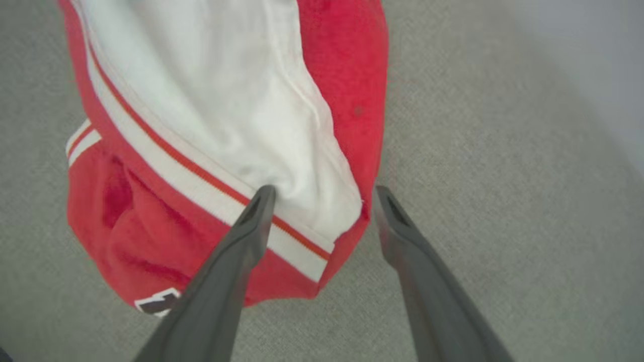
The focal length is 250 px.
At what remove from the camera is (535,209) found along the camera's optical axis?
0.193 metres

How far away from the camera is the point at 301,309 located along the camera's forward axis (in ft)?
0.531

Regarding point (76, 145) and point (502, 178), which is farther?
point (502, 178)

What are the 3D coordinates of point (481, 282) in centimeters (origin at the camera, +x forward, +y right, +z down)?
(18.0, 12.0, 7.8)

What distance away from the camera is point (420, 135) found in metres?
0.179

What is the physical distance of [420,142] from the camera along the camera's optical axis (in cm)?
17.9

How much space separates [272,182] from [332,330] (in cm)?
11.7

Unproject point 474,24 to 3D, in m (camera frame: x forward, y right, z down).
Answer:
(0.202, 0.130, -0.131)

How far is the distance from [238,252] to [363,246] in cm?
10.9

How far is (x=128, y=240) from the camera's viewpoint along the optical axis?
0.327 feet

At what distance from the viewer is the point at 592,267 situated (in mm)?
202

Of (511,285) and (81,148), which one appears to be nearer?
(81,148)

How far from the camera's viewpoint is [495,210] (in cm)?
18.6

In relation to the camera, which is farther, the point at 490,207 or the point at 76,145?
the point at 490,207

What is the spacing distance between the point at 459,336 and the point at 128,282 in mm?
125

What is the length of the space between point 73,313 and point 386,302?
210 millimetres

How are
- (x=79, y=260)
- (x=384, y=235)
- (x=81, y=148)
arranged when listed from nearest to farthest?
1. (x=384, y=235)
2. (x=81, y=148)
3. (x=79, y=260)

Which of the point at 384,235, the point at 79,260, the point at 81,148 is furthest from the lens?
the point at 79,260

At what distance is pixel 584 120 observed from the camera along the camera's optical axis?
0.219 m

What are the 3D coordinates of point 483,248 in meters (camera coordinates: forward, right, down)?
(0.182, 0.122, 0.053)

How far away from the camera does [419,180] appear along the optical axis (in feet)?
0.578

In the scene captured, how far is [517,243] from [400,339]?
0.387 ft

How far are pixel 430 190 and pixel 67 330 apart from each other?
268 millimetres
